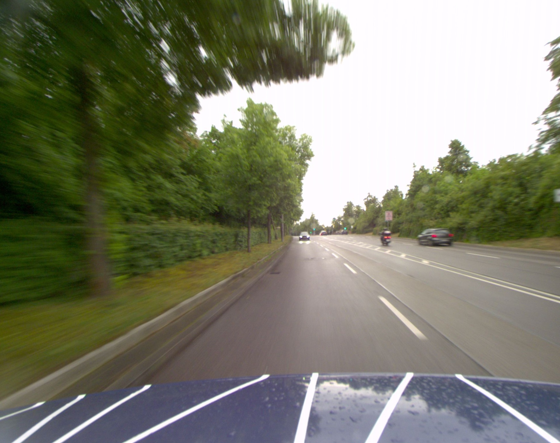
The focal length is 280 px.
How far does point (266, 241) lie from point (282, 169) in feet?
44.8

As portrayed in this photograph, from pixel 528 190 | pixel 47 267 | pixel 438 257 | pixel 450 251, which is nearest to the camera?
pixel 47 267

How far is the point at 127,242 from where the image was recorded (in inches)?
248

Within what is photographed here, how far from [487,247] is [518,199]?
4.72 metres

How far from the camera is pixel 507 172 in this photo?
66.6ft

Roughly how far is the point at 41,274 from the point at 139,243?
7.46 ft

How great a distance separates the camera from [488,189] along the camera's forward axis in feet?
67.9

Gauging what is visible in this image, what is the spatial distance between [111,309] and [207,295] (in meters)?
2.00

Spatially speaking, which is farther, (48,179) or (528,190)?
(528,190)

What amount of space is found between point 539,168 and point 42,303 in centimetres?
2581

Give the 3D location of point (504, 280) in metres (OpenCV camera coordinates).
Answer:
(6.78, 1.77, 7.52)

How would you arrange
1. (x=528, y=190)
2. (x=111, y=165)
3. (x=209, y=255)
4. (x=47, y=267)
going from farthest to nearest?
(x=528, y=190)
(x=209, y=255)
(x=111, y=165)
(x=47, y=267)

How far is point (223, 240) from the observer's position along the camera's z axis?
12826 millimetres

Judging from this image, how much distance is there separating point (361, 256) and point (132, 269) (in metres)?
12.4

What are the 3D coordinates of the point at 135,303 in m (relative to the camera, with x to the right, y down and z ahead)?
(-2.57, 1.50, 5.43)

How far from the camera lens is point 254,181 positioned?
13474mm

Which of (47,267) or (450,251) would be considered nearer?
(47,267)

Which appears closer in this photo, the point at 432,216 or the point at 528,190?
the point at 528,190

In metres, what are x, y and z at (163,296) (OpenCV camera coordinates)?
(-2.32, 1.54, 6.04)

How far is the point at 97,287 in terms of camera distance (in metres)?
4.86

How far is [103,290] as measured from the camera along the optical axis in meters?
4.94

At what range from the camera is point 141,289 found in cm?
636

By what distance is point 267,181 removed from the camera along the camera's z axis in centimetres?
1370
